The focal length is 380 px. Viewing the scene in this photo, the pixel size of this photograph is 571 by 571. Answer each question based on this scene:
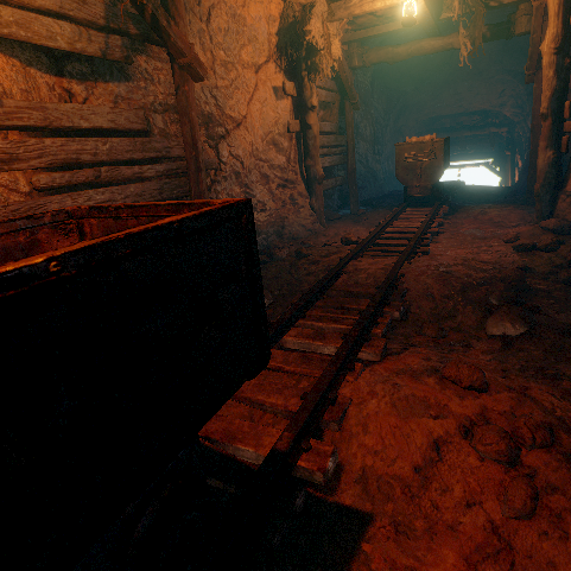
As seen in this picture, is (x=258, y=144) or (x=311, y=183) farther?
(x=311, y=183)

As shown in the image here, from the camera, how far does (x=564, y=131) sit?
5513 mm

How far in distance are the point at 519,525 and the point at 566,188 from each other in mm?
5800

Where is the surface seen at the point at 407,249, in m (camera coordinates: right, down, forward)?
(1.68, -0.51, 5.16)

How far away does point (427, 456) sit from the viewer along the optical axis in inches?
85.7

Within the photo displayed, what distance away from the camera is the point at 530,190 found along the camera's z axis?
8.24 metres

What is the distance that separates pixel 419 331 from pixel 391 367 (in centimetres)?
93

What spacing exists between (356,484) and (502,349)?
73.4 inches

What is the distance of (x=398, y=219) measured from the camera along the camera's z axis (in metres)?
7.67

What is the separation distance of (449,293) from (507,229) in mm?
3321

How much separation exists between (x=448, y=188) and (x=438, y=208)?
8.59 feet

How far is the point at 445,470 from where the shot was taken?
210 centimetres

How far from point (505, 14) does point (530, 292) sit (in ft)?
29.6

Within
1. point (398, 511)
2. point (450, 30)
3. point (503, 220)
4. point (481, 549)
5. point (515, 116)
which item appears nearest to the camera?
point (481, 549)

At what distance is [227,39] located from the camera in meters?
5.72

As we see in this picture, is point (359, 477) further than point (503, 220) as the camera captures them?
No

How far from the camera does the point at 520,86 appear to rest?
12.4m

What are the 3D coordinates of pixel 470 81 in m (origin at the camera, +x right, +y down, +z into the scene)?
(6.81, -7.53, 13.26)

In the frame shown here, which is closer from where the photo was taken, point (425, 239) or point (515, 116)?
point (425, 239)

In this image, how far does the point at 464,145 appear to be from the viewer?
18257mm

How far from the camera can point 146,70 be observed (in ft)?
14.6

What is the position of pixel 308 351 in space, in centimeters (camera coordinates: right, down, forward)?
(20, 58, 345)

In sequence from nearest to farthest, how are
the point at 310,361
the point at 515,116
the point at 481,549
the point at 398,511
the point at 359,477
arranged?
the point at 481,549 < the point at 398,511 < the point at 359,477 < the point at 310,361 < the point at 515,116
